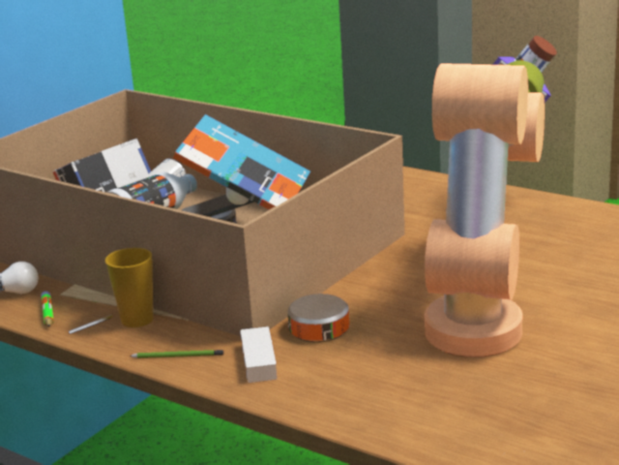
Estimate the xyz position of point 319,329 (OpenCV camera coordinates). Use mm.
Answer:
(14, 132, 1559)

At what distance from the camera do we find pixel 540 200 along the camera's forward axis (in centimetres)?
197.5

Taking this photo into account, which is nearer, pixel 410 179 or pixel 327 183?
pixel 327 183

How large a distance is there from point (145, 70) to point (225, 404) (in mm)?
4137

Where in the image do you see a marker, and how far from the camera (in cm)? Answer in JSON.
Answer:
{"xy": [46, 308], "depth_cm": 168.6}

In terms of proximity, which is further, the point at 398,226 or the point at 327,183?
the point at 398,226

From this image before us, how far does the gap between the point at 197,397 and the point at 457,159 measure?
1.483 feet

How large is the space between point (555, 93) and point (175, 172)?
168.8cm

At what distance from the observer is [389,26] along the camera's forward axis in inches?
112.05

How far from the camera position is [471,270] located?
1.47 meters

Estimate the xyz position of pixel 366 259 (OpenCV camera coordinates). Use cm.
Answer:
(8.8, 4.1, 179.3)

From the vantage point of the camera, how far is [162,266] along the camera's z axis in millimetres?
1645

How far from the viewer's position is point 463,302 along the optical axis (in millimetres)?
1508

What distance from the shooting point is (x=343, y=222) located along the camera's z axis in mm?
1719

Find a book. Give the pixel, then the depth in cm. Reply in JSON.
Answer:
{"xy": [241, 164], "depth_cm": 180.8}

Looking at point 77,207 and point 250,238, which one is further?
point 77,207

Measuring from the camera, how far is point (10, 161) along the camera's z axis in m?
1.94

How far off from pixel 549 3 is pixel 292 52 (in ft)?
7.98

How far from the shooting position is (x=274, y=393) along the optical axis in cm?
145.9
